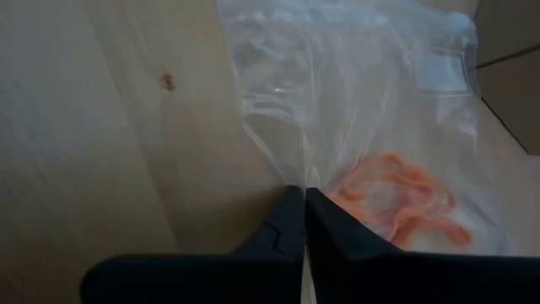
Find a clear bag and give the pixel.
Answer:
(354, 110)

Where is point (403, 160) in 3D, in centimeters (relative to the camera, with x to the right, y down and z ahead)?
(6.7, 0.4, 14.1)

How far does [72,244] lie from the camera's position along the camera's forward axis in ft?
0.245

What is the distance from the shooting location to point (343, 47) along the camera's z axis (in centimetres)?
12.9

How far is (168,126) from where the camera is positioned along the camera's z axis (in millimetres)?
90

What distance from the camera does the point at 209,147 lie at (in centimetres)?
9.6

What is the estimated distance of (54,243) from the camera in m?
0.073

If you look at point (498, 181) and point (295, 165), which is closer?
point (295, 165)

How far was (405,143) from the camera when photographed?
143 mm

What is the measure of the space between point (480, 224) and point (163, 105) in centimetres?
19.3

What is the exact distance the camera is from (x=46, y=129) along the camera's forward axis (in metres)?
0.075

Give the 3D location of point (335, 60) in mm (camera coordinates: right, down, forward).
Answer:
(29, -43, 126)

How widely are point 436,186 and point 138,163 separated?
5.81 inches

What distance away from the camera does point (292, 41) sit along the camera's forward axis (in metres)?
0.116

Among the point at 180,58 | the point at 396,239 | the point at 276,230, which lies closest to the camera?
the point at 276,230

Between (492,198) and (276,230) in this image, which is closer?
(276,230)

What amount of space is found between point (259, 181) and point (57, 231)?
0.203ft

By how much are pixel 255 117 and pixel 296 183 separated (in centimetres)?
3.1
